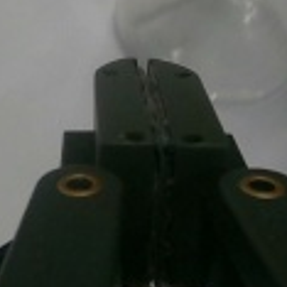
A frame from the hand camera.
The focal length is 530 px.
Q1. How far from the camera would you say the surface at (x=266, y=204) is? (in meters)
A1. 0.071 meters

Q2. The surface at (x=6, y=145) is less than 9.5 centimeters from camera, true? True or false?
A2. false

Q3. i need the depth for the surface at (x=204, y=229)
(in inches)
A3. 3.2 inches

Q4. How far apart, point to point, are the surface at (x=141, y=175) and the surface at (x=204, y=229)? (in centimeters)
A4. 1.3 centimeters

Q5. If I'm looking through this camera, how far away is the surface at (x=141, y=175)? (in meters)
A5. 0.082 meters

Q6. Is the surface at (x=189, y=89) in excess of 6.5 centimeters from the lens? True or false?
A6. true

